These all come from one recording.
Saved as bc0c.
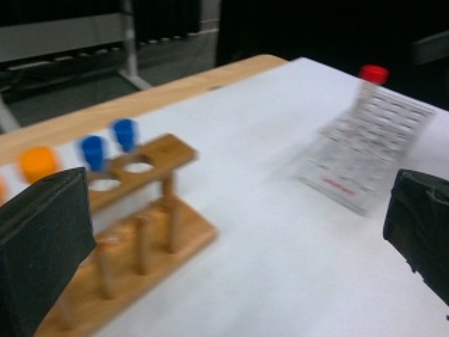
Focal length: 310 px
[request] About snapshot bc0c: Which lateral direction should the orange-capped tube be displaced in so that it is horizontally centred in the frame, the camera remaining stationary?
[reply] right
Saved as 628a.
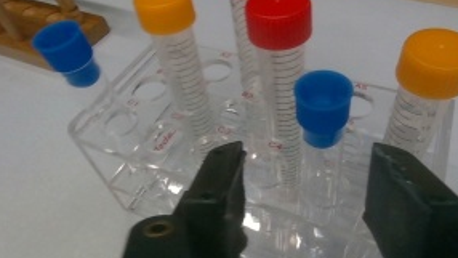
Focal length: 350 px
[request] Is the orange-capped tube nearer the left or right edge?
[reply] right
